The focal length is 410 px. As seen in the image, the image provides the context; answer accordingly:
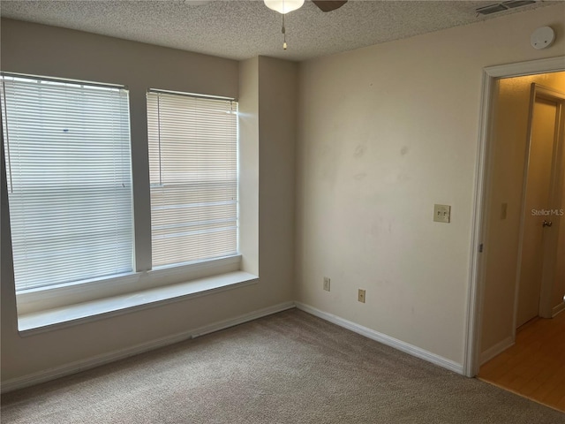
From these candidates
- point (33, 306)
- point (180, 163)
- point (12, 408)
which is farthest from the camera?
point (180, 163)

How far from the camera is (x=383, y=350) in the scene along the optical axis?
3.26 m

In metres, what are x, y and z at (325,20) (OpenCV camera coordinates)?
(0.28, -1.23, 2.62)

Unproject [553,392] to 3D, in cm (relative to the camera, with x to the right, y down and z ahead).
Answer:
(180, 120, 270)

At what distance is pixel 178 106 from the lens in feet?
11.6

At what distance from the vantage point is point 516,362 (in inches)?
122

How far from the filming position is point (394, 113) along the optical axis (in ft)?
10.4

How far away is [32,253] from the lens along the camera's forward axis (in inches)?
115

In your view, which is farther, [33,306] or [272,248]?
[272,248]

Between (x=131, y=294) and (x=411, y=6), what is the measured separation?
2.90m

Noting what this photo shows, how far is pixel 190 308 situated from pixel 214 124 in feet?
5.52

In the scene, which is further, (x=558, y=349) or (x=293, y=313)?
(x=293, y=313)

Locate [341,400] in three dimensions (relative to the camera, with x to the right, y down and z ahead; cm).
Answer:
(37, 120, 258)

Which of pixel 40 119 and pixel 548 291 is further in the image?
pixel 548 291

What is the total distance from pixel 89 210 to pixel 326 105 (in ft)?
7.16

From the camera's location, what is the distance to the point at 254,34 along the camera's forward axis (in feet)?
9.58

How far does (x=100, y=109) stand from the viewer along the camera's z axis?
3.11m

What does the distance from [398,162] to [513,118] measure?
0.86m

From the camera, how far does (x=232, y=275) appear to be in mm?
3930

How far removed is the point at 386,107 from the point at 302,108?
94 cm

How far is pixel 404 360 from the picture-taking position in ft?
10.1

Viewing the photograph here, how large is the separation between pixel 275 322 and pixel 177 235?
121cm

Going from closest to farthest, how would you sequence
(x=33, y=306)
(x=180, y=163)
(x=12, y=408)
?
(x=12, y=408) → (x=33, y=306) → (x=180, y=163)
